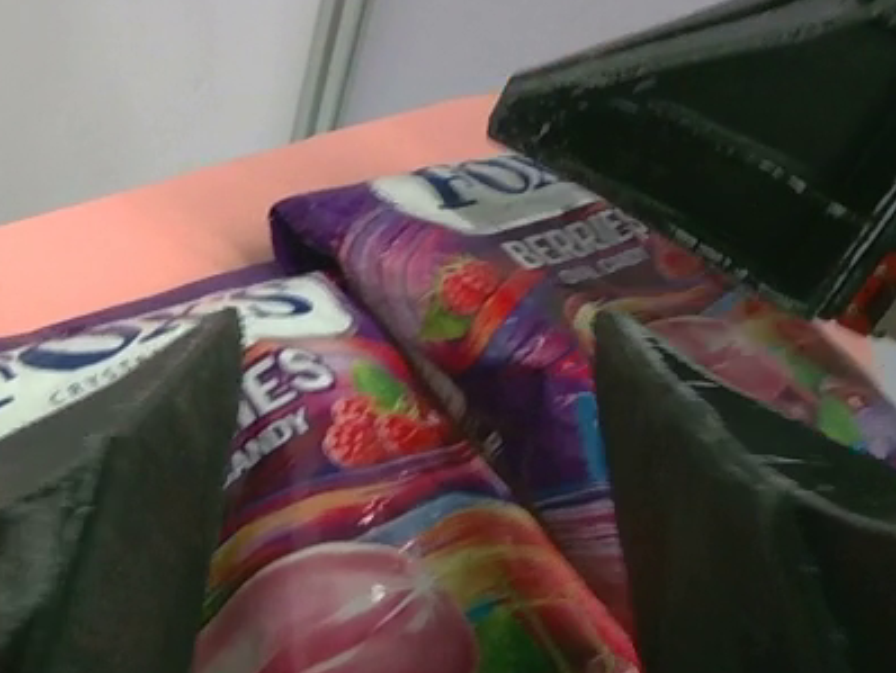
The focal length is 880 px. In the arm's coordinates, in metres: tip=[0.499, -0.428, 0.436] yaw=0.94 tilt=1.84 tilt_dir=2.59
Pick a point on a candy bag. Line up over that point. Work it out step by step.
Candy bag: pixel (489, 264)
Where the gripper would land: (390, 398)
Gap right in the picture ~ 0.022 m
Gap up in the picture ~ 0.050 m
Picture right, in the arm's axes = (cos(yaw), sin(yaw)) = (cos(0.94), sin(0.94)) = (0.590, 0.808)
Picture up, in the arm's axes = (-sin(yaw), cos(yaw)) = (-0.808, 0.590)
Move = gap right * picture right + gap up * picture up = 0.022 * (0.590, 0.808) + 0.050 * (-0.808, 0.590) = (-0.027, 0.047) m
New position = tip + move = (0.499, -0.428) + (-0.027, 0.047) = (0.472, -0.381) m
Distance to move = sqrt((-0.027)**2 + 0.047**2) = 0.054 m
Lined up to begin with (within 0.02 m)? 0.054 >= 0.02, so no
